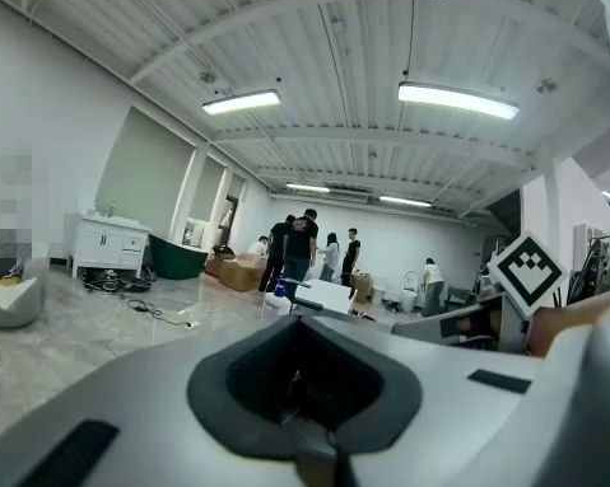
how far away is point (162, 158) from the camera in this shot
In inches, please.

The distance between the lens and point (162, 158) is 103.4 in.

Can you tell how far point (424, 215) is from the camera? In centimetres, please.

Along the camera's viewing axis, point (424, 215) is 440.4 cm out.

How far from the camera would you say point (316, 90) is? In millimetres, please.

Along the camera's viewing axis, point (316, 90) is 1859 mm out.

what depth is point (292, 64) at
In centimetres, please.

Point (292, 64) has a depth from the camera of 150.5 cm.

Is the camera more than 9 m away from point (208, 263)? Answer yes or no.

No.

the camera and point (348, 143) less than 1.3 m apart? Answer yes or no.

No.

